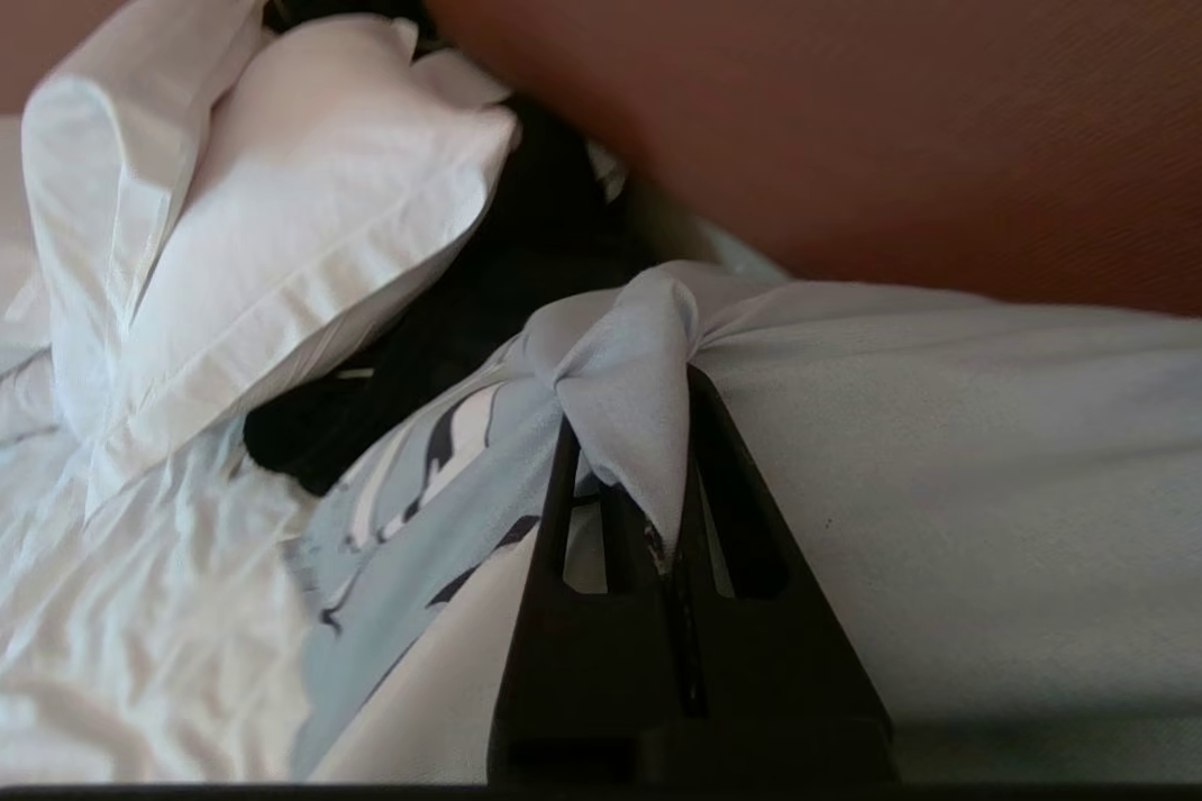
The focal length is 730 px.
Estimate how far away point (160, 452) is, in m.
0.603
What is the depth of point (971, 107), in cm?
27.3
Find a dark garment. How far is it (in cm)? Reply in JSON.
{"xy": [551, 248], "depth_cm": 68.8}
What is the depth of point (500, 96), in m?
0.902
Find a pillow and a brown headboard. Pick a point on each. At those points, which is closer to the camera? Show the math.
Pillow: pixel (351, 166), depth ~ 58.5 cm
Brown headboard: pixel (1040, 149), depth ~ 25.3 cm
Compare the depths: 25.3 < 58.5
Answer: brown headboard
